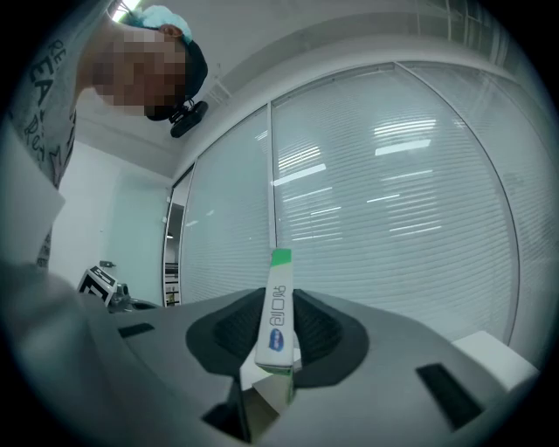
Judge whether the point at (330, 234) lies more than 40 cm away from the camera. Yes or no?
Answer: Yes
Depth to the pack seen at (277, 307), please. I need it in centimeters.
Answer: Roughly 9.4 cm
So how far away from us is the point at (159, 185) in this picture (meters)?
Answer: Roughly 1.686 m
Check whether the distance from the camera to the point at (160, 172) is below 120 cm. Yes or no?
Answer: No
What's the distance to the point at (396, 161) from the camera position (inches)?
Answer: Roughly 15.2 in
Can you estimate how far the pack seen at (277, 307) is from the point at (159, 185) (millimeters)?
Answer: Roughly 2625 mm
